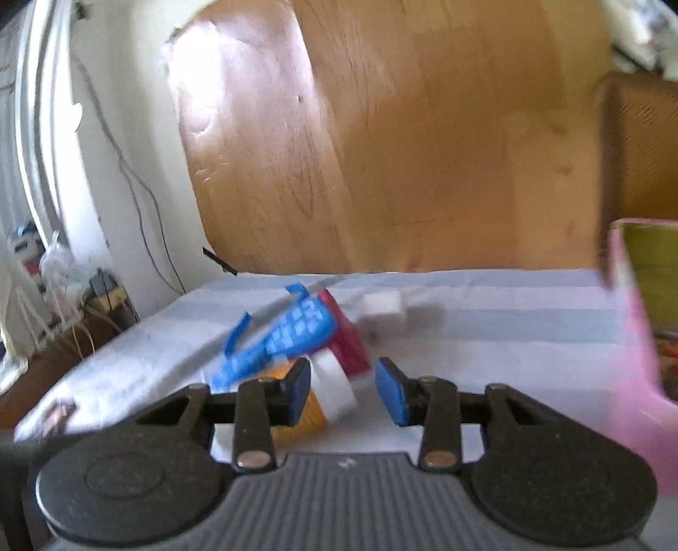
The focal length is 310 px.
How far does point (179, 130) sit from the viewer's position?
1.662 ft

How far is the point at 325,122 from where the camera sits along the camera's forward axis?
15.11 inches

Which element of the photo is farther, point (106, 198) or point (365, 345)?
point (106, 198)

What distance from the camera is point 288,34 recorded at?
1.088ft

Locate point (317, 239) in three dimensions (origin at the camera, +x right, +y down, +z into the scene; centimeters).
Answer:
(-4.5, -8.4, 49.1)

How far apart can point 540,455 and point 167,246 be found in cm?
81.0

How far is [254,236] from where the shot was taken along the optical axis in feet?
1.806

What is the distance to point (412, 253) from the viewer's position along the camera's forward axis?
441 millimetres

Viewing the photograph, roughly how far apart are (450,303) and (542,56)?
0.318m

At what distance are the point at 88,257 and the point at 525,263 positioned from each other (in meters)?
0.975

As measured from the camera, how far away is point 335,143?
39.4 centimetres

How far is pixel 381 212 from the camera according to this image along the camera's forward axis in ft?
1.392

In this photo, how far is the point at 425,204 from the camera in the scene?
394mm

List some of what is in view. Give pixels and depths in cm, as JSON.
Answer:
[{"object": "bottle", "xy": [331, 394], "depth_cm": 20.0}]

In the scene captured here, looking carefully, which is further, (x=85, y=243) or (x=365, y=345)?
(x=85, y=243)

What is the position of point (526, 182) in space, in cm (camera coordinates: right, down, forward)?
(22.1, -13.6, 32.6)

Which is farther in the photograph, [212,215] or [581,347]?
[212,215]

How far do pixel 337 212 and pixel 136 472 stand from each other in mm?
435
